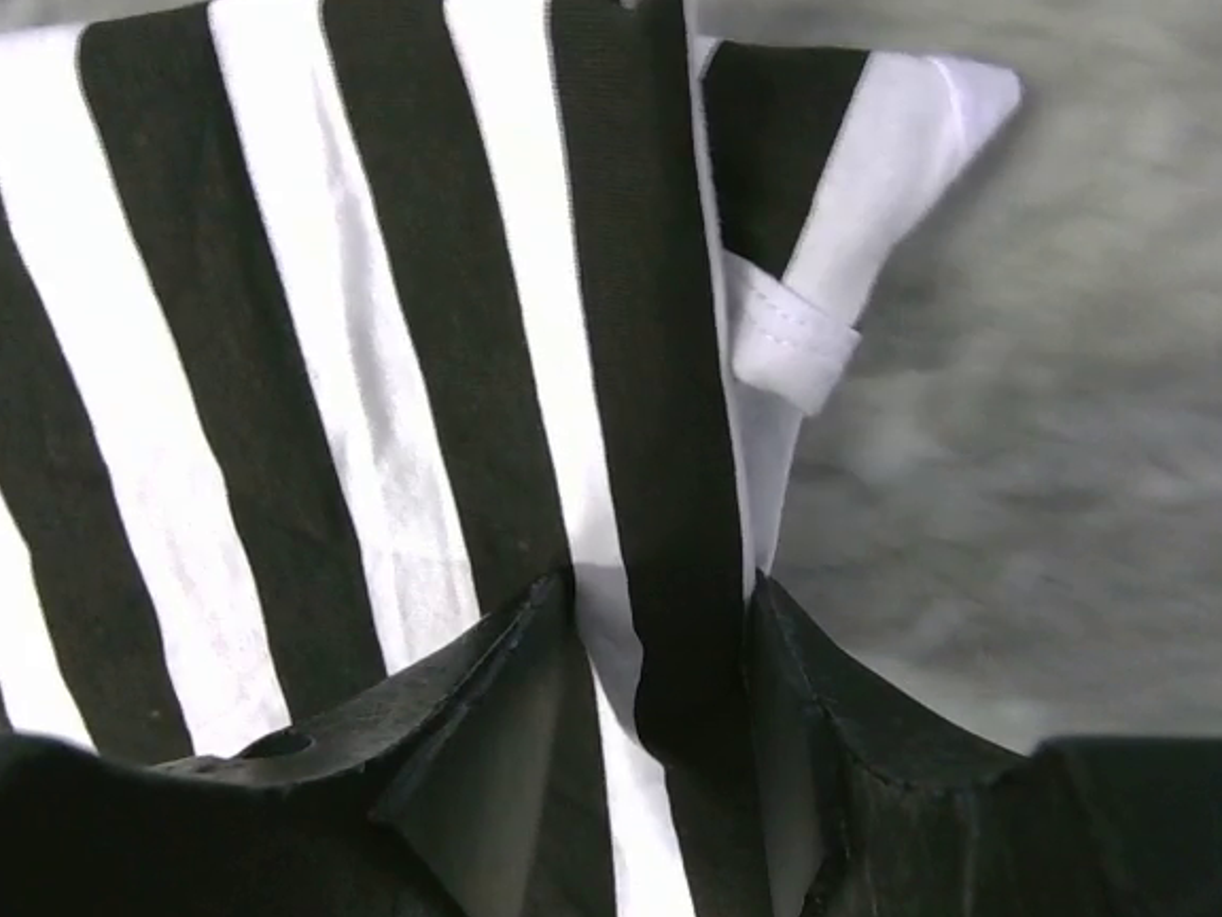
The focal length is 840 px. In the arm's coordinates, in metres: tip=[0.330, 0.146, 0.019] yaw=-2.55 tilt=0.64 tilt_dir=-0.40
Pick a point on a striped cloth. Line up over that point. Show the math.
Striped cloth: at (376, 327)
Where the gripper would land: (653, 595)
Gap right in the image ~ -0.046 m
Gap up in the image ~ 0.046 m
Image right, in the arm's axes = (cos(yaw), sin(yaw)) = (cos(-2.55), sin(-2.55)) = (-0.830, -0.558)
Image up, in the arm's axes = (-sin(yaw), cos(yaw)) = (0.558, -0.830)
Move = gap right * image right + gap up * image up = -0.046 * (-0.830, -0.558) + 0.046 * (0.558, -0.830) = (0.064, -0.013) m
Target = tip + move = (0.330, 0.146) + (0.064, -0.013) = (0.394, 0.133) m
Length of the move = sqrt(0.064**2 + (-0.013)**2) = 0.065 m
Already lined up (within 0.02 m)? 0.065 >= 0.02, so no
